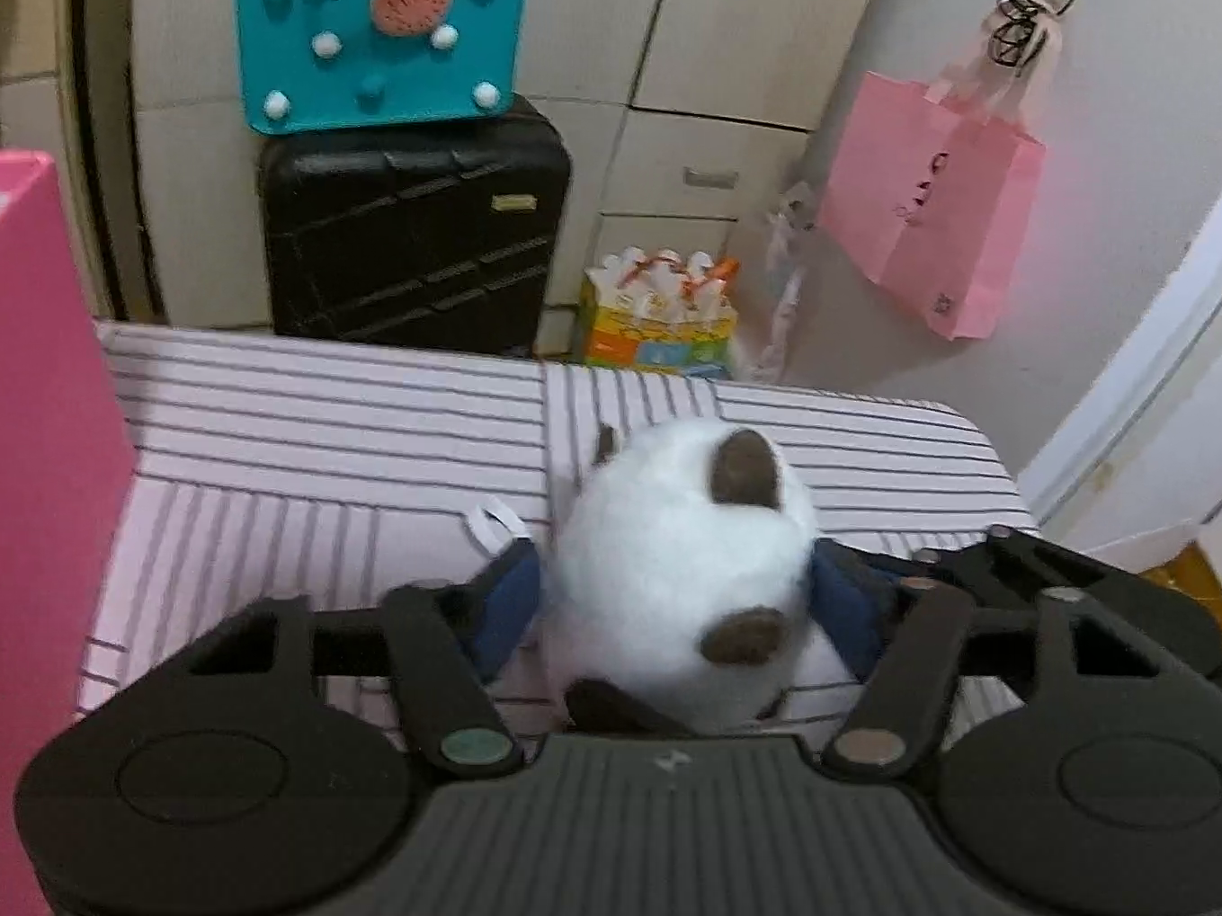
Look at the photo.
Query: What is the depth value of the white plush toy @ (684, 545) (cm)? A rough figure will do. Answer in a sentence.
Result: The white plush toy @ (684, 545) is at a depth of 14 cm.
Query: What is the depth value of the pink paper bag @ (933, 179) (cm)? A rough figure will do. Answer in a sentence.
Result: The pink paper bag @ (933, 179) is at a depth of 76 cm.
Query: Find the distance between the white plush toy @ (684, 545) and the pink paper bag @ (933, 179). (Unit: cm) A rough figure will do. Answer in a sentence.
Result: The white plush toy @ (684, 545) and the pink paper bag @ (933, 179) are 77 cm apart.
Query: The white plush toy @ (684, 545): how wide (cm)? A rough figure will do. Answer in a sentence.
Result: The estimated width of the white plush toy @ (684, 545) is 6 cm.
